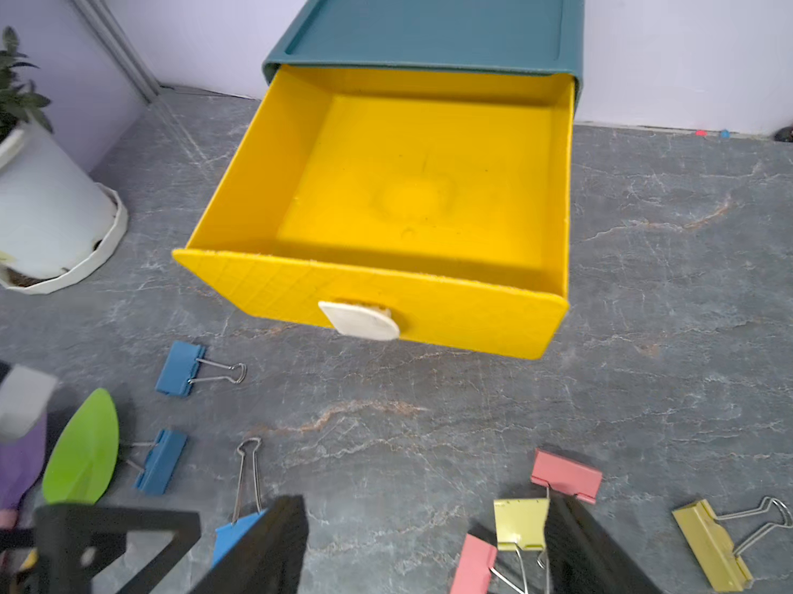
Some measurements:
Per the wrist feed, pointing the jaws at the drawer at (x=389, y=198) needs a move up.
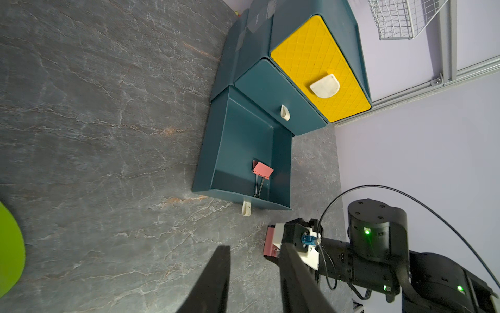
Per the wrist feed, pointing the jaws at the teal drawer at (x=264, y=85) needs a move up.
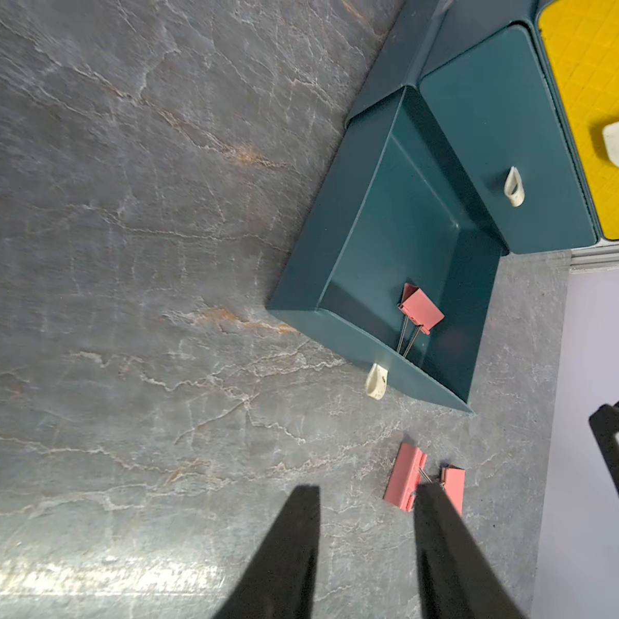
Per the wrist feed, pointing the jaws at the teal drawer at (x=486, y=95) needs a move up.
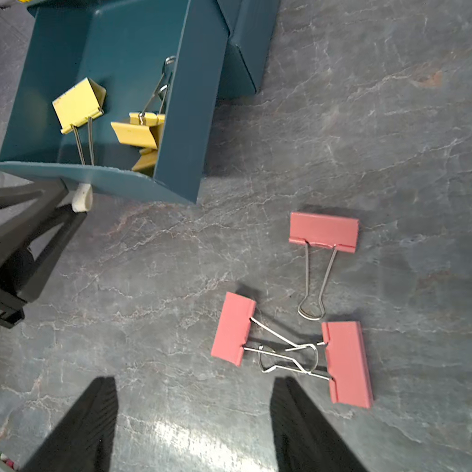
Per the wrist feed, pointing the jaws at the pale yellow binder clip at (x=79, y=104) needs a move up.
